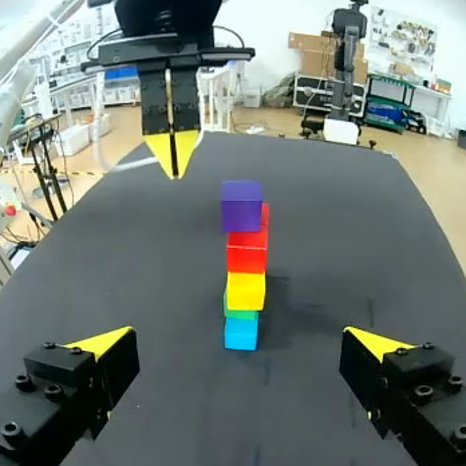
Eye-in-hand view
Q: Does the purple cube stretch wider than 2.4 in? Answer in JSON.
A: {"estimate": false}
